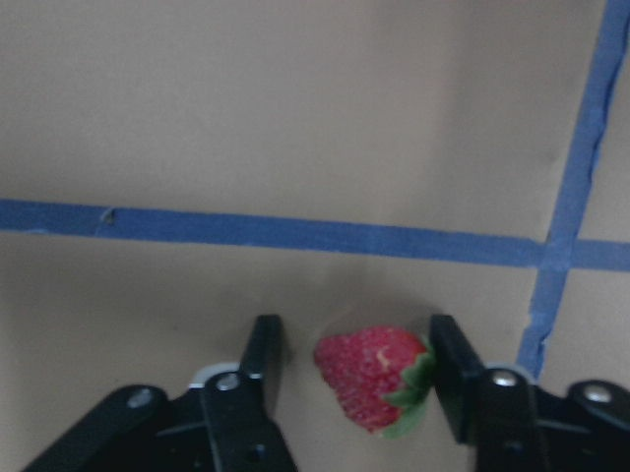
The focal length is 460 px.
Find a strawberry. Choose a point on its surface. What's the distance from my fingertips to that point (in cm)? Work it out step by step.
Where the fingertips would meet: at (356, 345), depth ≈ 15.9 cm
Strawberry: at (377, 368), depth ≈ 13.2 cm
Forward = object depth - fingertip depth = 13.2 - 15.9 = -2.7 cm
Right of the fingertips ≈ 0.4 cm
Down from the fingertips ≈ 0.0 cm
Distance = √(forward² + right² + down²) = √((-2.7)² + 0.4² + 0.0²) = 2.7 cm
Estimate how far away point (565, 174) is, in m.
0.139
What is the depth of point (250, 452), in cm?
8.1
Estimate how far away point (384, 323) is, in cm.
15.0
